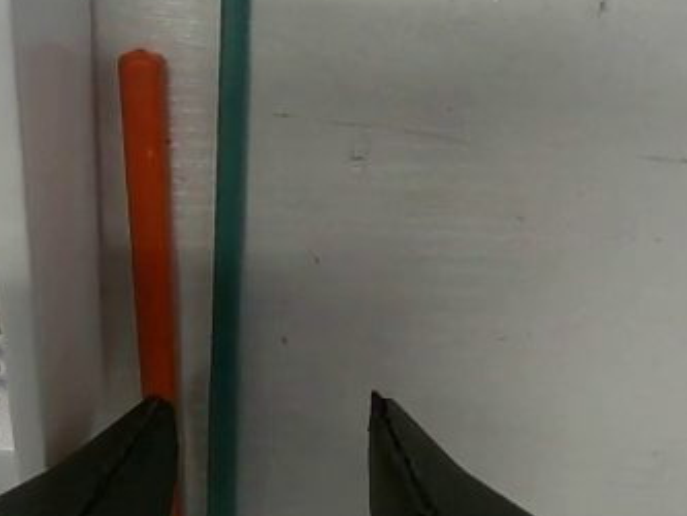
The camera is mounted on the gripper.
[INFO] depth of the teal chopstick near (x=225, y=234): 15.0 cm
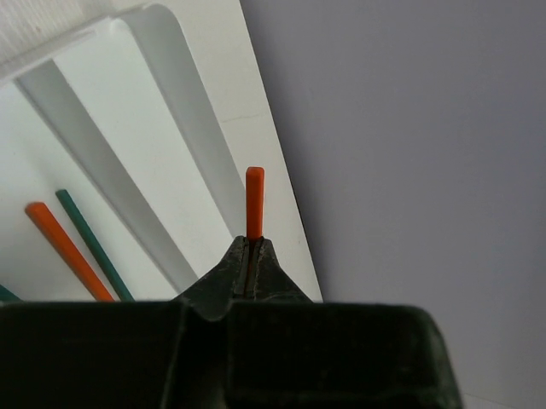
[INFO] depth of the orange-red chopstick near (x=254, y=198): 13.4 cm
